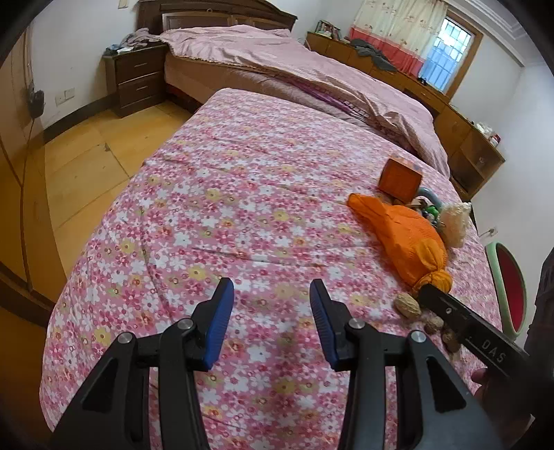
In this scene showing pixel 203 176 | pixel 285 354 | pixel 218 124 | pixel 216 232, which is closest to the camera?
pixel 285 354

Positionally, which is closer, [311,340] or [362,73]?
[311,340]

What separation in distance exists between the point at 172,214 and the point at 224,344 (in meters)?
0.107

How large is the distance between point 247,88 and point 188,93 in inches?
21.02

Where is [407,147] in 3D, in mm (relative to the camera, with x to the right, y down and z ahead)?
(514, -316, 662)

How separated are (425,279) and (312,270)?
107 mm

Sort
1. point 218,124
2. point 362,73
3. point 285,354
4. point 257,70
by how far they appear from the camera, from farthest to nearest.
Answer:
point 362,73 > point 257,70 > point 218,124 > point 285,354

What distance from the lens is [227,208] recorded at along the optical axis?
0.567 feet

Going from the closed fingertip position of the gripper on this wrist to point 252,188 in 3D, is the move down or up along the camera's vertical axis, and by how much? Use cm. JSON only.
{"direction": "up", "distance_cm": 7.2}

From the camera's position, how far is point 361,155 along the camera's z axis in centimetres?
29.6

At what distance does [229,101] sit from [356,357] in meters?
0.366

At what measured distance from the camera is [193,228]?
15.5 cm

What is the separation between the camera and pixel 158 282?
12.5 centimetres

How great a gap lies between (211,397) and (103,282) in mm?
105

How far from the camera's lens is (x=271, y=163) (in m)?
0.224

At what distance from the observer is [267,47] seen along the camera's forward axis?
1.175 metres

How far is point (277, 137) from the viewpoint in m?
0.260

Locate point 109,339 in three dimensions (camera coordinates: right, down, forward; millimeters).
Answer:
(-104, 70, 91)

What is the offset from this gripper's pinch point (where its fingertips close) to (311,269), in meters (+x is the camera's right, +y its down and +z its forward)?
(0.028, -0.004, 0.030)

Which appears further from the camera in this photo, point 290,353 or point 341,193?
point 341,193

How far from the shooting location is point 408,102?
1247mm

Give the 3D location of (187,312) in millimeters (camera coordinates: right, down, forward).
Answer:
(-55, 53, 120)

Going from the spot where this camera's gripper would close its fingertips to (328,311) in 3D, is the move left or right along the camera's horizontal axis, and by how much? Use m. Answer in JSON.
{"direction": "right", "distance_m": 0.025}

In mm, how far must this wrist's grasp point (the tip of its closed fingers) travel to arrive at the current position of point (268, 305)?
18

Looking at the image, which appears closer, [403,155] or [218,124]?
[218,124]

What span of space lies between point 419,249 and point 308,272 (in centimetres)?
10.9

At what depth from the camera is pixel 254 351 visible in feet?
0.383
